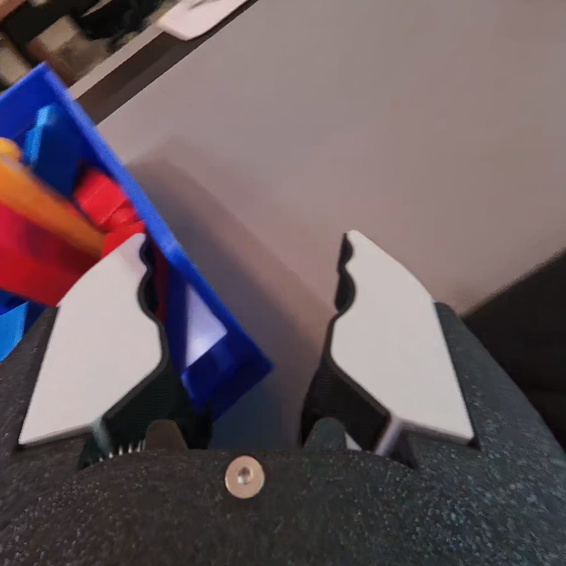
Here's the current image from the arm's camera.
Looking at this photo, what's the depth of pixel (90,192) (mm)? A rough figure will do. Format: JSON

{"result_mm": 237}

What is the true 3D distance from the blue bin near (161,231) to pixel (72,3) (mm)? A rough figure will do. Format: JSON

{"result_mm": 1733}

From the camera, how far is the blue bin near (161,231) (mm)? A rough figure will do. Format: JSON

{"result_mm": 97}

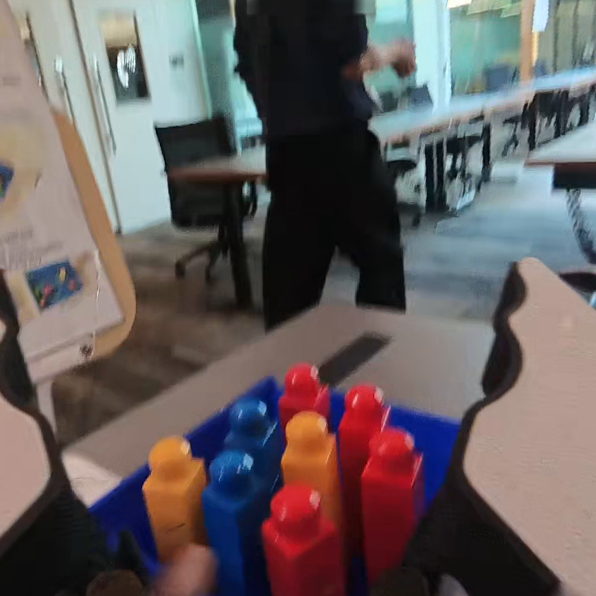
Looking at this photo, what's the depth of pixel (154,250) (mm)? A rough figure will do. Format: JSON

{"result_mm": 4477}

What is the true 3D distance from pixel (154,250) to the person near (318,139) (mm)? A rough figure will do. Format: JSON

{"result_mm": 3205}

From the camera, how far is pixel (104,302) (mm)? A rough figure will do. Format: JSON

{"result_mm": 498}

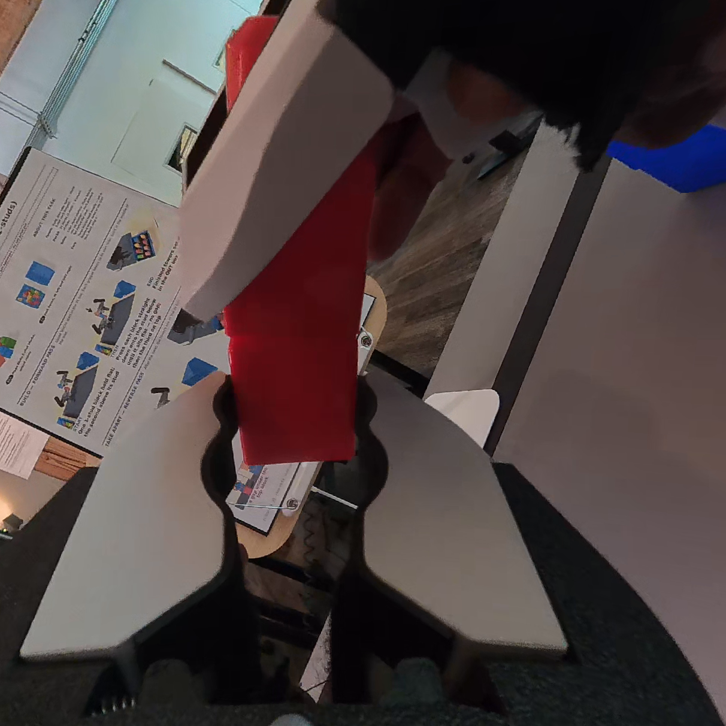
Looking at this photo, what's the depth of the instruction poster near (65,309) (mm)? A rough figure will do. Format: JSON

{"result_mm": 497}

What is the true 3D distance from pixel (405,480) to the instruction poster near (65,309) (mm)? A rough figure will do. Format: JSON

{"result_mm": 534}

From the camera, how far is pixel (466,315) (mm)? A rough figure will do. Format: JSON

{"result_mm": 725}

